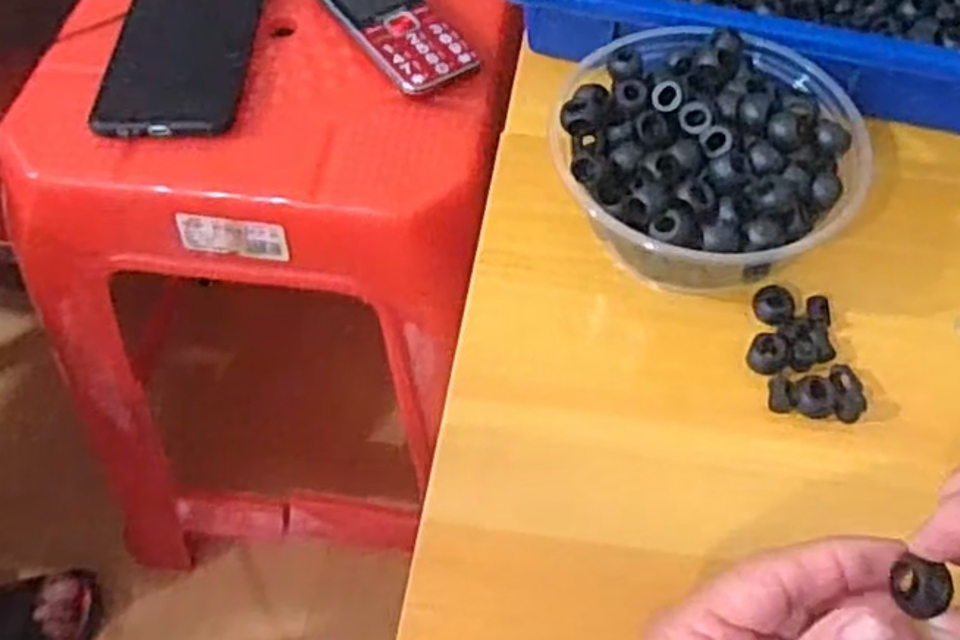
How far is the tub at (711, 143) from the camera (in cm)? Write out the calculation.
Opposite edges: (551, 157), (873, 157)
Real size ≈ 14.4 cm
Apparent size = 873 - 551 = 322 px
Focal length ≈ 950 px
Depth = focal length · real size / apparent size = 950 · 14.4 / 322 = 42.5 cm
